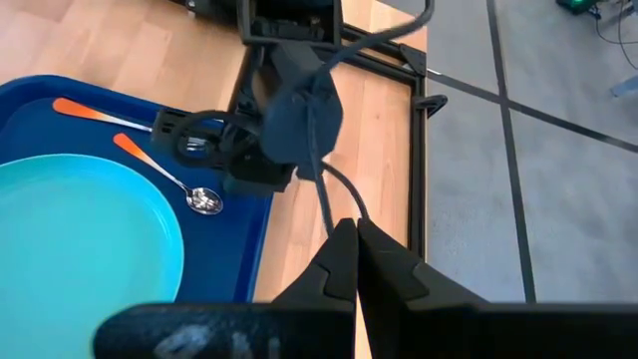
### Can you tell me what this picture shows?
A black robot arm reaches over a blue tray holding a turquoise plate and orange-handled utensils on a wooden table, with a grey floor beyond.

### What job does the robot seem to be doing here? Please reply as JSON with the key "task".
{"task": "handling utensils on a tray"}

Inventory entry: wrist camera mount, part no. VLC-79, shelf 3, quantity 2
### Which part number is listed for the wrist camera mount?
The part number listed is VLC-79.

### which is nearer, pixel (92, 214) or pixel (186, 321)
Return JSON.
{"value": "pixel (186, 321)"}

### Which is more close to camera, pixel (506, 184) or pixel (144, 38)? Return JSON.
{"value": "pixel (144, 38)"}

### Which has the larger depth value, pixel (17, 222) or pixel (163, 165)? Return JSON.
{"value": "pixel (163, 165)"}

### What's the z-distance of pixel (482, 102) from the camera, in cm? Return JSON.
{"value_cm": 186.0}

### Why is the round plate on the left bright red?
It's turquoise, not red.

